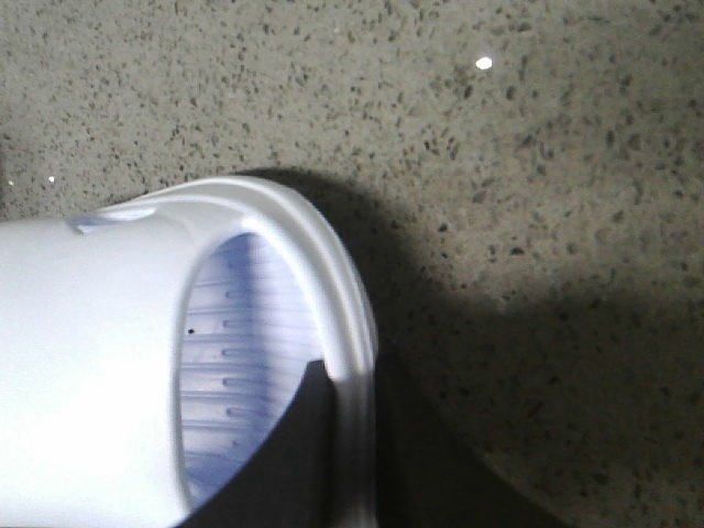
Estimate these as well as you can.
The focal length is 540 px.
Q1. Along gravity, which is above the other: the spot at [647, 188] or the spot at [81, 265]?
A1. spot at [81, 265]

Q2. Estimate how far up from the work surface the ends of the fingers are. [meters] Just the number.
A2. 0.029

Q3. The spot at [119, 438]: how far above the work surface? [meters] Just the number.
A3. 0.052

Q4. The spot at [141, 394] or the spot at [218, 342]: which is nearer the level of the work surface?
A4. spot at [218, 342]

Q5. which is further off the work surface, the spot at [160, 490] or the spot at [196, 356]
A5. spot at [160, 490]

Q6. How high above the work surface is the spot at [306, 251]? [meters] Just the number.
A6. 0.034

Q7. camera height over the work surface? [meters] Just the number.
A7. 0.129

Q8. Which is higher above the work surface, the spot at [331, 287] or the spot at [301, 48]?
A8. spot at [331, 287]

